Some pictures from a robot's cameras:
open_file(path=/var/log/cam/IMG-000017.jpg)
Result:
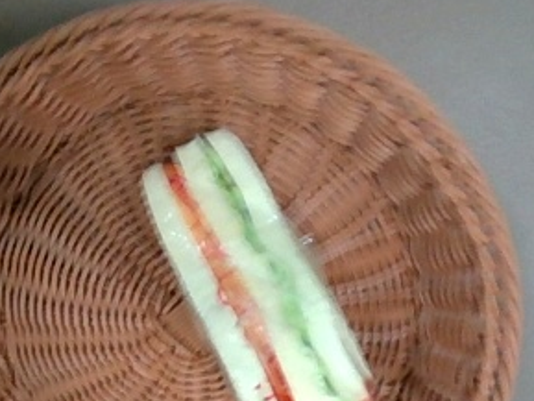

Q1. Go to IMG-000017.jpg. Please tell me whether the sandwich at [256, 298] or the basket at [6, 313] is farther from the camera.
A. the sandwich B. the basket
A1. B. the basket

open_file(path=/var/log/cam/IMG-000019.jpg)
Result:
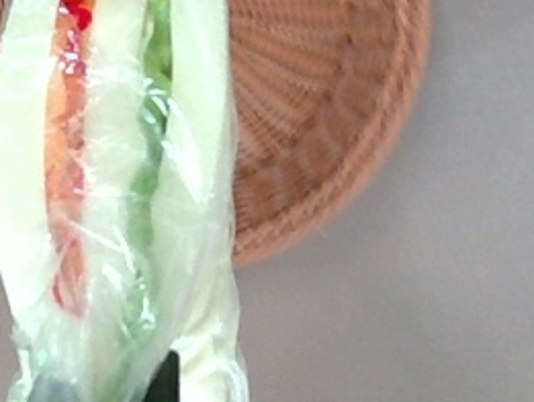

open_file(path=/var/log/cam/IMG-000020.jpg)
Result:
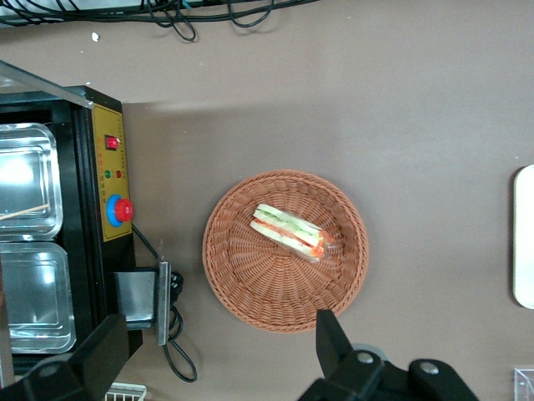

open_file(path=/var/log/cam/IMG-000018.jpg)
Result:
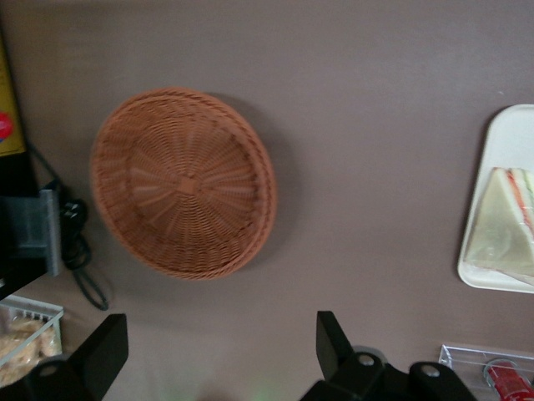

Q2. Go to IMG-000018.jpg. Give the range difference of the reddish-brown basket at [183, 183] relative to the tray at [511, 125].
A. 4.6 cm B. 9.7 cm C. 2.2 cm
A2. B. 9.7 cm

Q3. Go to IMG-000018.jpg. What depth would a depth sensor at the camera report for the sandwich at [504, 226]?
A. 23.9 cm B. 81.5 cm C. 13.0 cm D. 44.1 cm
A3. D. 44.1 cm

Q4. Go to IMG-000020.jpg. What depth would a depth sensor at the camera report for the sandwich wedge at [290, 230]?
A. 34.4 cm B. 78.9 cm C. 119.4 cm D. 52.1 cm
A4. D. 52.1 cm

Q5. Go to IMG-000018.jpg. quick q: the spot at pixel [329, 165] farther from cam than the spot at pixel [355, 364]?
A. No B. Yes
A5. B. Yes

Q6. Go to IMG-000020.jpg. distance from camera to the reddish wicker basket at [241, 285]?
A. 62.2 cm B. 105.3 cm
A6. A. 62.2 cm

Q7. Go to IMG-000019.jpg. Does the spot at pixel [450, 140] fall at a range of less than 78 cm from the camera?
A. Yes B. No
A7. A. Yes

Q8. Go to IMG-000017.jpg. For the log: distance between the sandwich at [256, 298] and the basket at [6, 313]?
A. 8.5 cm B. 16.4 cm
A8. B. 16.4 cm

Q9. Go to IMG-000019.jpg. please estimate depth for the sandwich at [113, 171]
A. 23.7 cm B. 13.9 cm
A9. B. 13.9 cm

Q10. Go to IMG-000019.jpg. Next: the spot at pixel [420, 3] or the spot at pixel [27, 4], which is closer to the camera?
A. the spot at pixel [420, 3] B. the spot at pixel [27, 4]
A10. B. the spot at pixel [27, 4]

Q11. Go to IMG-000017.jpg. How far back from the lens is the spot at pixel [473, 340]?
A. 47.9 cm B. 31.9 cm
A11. B. 31.9 cm

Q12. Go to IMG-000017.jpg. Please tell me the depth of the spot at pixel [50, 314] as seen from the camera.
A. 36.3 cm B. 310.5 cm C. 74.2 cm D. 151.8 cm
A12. A. 36.3 cm

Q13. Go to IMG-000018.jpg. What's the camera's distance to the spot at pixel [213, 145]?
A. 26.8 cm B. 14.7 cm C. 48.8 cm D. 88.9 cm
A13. C. 48.8 cm

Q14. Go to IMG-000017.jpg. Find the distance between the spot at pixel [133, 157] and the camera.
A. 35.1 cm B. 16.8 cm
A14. A. 35.1 cm

